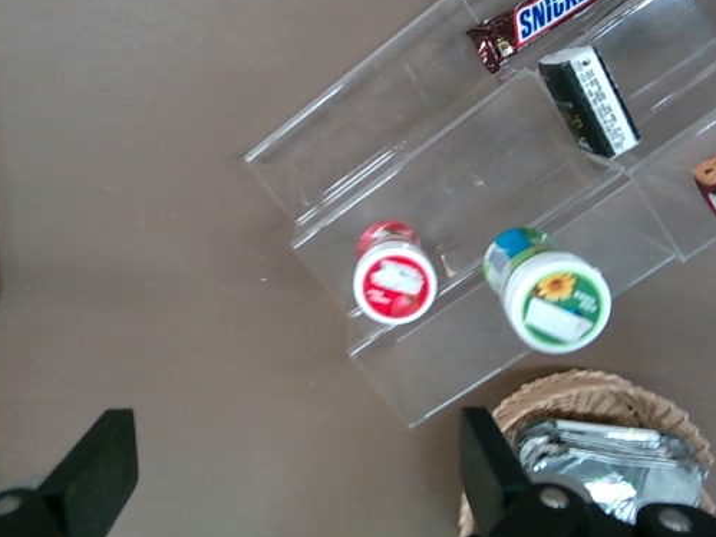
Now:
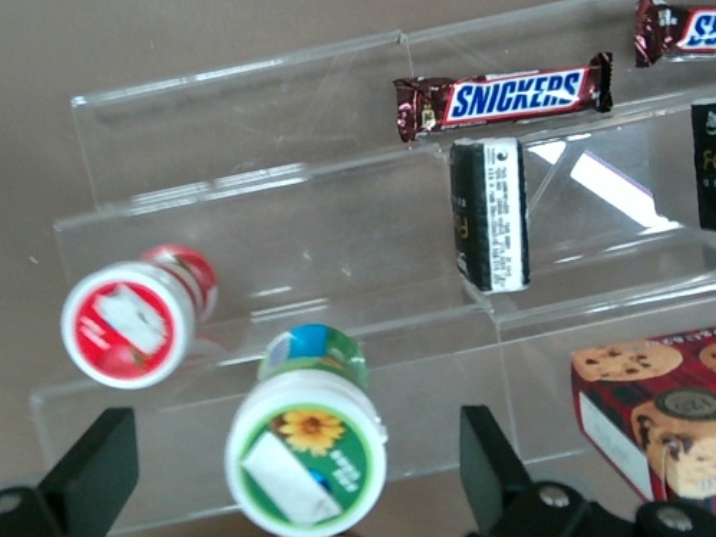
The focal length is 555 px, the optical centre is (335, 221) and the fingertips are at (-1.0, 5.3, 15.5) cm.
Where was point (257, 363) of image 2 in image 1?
[479, 274]
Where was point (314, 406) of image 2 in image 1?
[552, 273]
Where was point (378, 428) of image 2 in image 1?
[593, 269]
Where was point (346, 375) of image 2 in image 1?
[555, 249]
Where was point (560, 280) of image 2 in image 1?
[660, 122]
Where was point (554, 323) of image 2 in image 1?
[670, 156]
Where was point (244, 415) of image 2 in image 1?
[513, 296]
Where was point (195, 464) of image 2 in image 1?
[467, 350]
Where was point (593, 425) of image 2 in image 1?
out of view
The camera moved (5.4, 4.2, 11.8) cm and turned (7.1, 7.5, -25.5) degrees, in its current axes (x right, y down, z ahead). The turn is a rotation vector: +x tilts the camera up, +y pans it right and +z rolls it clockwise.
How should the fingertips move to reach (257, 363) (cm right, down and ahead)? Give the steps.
In image 1: (479, 274)
Lens distortion: small
With the camera's turn undone = (479, 274) rotated by (-7.1, -7.5, 25.5) degrees = (357, 382)
Disparity in x = 357 - 257 = 100 px
Pixels from centre = 357 - 335 = 22 px
Depth = (focal length * move right - pixels from centre * move ahead) / disparity = (555 * 5.4 - 22 * 11.8) / 100 = (2997 - 259.6) / 100 = 2737.4 / 100 = 27.4 cm
Right of the camera = (x - centre x) * depth / focal length = (257 - 335) * 27.4 / 555 = -3.9 cm
Down from the camera = (y - centre y) * depth / focal length = (363 - 221) * 27.4 / 555 = 7.0 cm
From the fingertips = (right, down, depth) - fingertips = (-3.9, 7.0, 27.4) - (-1.0, 5.3, 15.5) = (-2.9, 1.7, 11.9) cm
If I closed now, would that point be between the fingertips? no
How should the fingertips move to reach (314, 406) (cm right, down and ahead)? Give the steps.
In image 1: (552, 273)
Lens distortion: small
With the camera's turn undone = (552, 273) rotated by (-7.1, -7.5, 25.5) degrees = (422, 411)
Disparity in x = 422 - 314 = 108 px
Pixels from centre = 422 - 335 = 87 px
Depth = (focal length * move right - pixels from centre * move ahead) / disparity = (555 * 5.4 - 87 * 11.8) / 108 = (2997 - 1026.6) / 108 = 1970.4 / 108 = 18.2 cm
Right of the camera = (x - centre x) * depth / focal length = (314 - 335) * 18.2 / 555 = -0.7 cm
Down from the camera = (y - centre y) * depth / focal length = (406 - 221) * 18.2 / 555 = 6.1 cm
From the fingertips = (right, down, depth) - fingertips = (-0.7, 6.1, 18.2) - (-1.0, 5.3, 15.5) = (0.3, 0.8, 2.7) cm
If I closed now, would that point be between the fingertips? no
